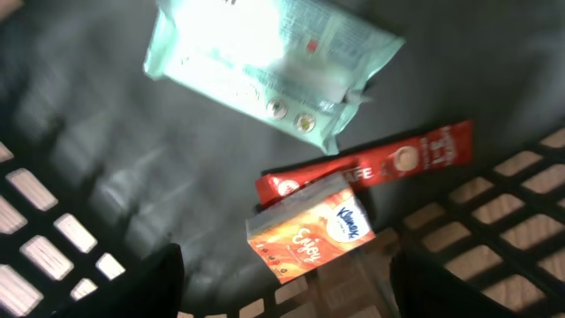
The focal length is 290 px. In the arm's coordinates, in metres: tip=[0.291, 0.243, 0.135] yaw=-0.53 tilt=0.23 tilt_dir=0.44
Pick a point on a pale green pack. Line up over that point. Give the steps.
Pale green pack: pixel (281, 57)
Spot straight below the gripper: (263, 163)
Error right in the picture: about 0.011 m
Error up in the picture: about 0.071 m
Picture right, in the arm's axes = (cos(yaw), sin(yaw)) = (cos(-0.53), sin(-0.53)) = (0.863, -0.506)
Picture up, in the arm's axes = (-sin(yaw), cos(yaw)) = (0.506, 0.863)
Move = error right * picture right + error up * picture up = 0.011 * (0.863, -0.506) + 0.071 * (0.506, 0.863) = (0.045, 0.056) m
Target = tip + move = (0.291, 0.243) + (0.045, 0.056) = (0.336, 0.299) m
Distance to move = sqrt(0.045^2 + 0.056^2) = 0.072 m
Lined up to begin with (within 0.02 m)? 0.072 >= 0.02, so no
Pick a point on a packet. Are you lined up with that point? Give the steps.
Packet: pixel (436, 150)
Spot straight below the gripper: (263, 163)
Error right in the picture: about 0.123 m
Error up in the picture: about 0.012 m
Picture right, in the arm's axes = (cos(yaw), sin(yaw)) = (cos(-0.53), sin(-0.53)) = (0.863, -0.506)
Picture up, in the arm's axes = (-sin(yaw), cos(yaw)) = (0.506, 0.863)
Move = error right * picture right + error up * picture up = 0.123 * (0.863, -0.506) + 0.012 * (0.506, 0.863) = (0.112, -0.052) m
Target = tip + move = (0.291, 0.243) + (0.112, -0.052) = (0.403, 0.191) m
Distance to move = sqrt(0.112^2 + (-0.052)^2) = 0.123 m
Lined up (within 0.02 m)? 0.123 >= 0.02, so no
